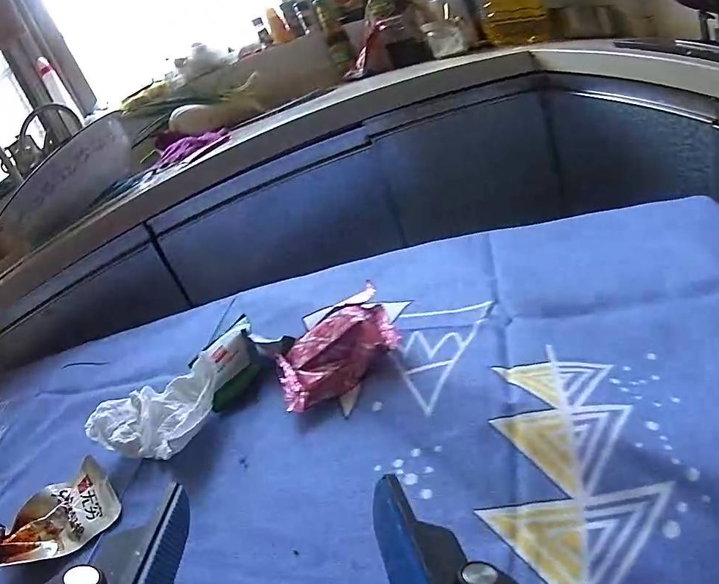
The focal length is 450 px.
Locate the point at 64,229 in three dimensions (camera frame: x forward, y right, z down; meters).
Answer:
(0.653, -0.496, -0.131)

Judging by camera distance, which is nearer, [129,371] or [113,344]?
[129,371]

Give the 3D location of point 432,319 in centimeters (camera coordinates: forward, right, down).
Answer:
(30.2, 5.0, 1.7)

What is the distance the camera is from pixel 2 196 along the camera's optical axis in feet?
3.026

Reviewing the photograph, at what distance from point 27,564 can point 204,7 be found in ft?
4.387

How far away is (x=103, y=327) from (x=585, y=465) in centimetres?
72.8

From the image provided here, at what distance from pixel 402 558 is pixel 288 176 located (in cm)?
66.4

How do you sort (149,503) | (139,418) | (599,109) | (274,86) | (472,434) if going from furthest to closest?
(274,86) → (599,109) → (139,418) → (149,503) → (472,434)

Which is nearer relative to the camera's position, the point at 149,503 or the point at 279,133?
the point at 149,503

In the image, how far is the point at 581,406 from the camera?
0.651 feet

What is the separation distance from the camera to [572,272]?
11.73 inches

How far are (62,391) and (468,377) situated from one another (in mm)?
450

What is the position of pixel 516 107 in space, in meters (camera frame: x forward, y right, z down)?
(0.765, 0.302, -0.355)

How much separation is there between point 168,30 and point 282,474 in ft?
4.208

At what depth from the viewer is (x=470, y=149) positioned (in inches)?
30.34

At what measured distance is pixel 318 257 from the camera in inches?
29.78

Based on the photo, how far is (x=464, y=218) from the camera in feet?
2.687

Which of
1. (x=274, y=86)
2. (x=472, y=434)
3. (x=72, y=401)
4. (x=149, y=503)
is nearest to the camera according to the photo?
(x=472, y=434)

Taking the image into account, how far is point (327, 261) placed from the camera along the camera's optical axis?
2.506 feet

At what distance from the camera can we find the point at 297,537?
20.4cm

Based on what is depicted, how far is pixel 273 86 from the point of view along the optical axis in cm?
106.1

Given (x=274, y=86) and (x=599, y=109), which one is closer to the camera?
(x=599, y=109)

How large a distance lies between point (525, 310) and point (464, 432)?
0.099 m
